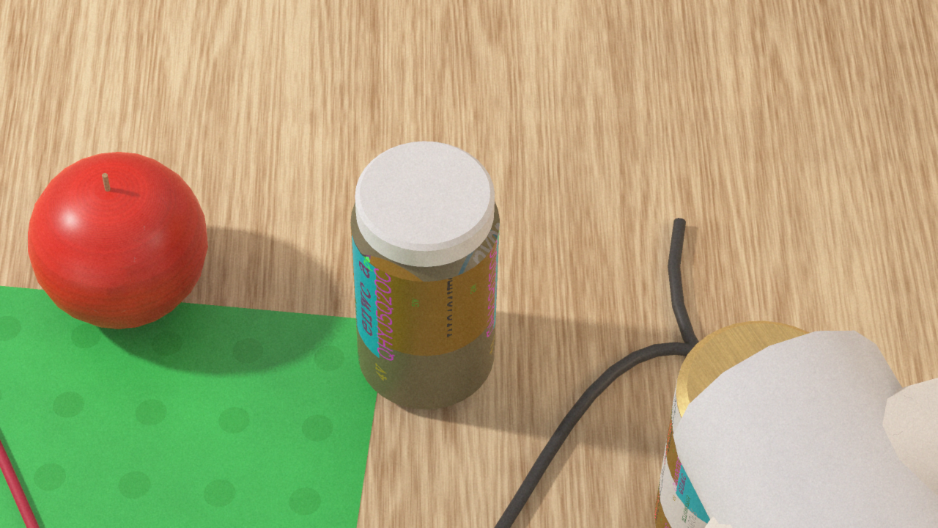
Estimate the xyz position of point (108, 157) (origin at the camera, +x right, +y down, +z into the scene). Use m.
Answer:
(-0.166, -0.049, 0.942)

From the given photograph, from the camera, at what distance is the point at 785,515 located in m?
0.56

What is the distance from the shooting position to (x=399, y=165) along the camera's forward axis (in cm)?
87.0

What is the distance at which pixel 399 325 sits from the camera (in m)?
0.89

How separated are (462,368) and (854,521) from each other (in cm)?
38.2

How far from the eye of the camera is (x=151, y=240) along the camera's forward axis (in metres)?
0.92

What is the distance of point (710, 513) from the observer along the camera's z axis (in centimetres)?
59.9

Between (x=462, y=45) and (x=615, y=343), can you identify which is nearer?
(x=615, y=343)

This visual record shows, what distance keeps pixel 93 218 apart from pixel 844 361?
1.421ft

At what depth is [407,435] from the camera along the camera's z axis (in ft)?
3.08

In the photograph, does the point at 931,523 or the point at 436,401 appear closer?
the point at 931,523

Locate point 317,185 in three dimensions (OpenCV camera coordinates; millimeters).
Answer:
(-76, -39, 1024)

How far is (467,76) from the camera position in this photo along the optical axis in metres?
1.07

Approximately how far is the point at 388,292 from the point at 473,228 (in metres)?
0.05

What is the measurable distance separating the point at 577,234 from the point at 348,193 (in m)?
0.12

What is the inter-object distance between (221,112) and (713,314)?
0.897 ft

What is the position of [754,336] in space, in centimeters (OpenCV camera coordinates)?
(11.7, 3.0, 83.9)

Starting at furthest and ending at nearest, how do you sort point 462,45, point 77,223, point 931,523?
point 462,45, point 77,223, point 931,523

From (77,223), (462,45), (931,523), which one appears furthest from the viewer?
(462,45)

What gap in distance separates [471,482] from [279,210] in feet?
0.59

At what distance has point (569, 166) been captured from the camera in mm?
1033

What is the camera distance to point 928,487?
563mm

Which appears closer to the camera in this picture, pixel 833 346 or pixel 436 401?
pixel 833 346
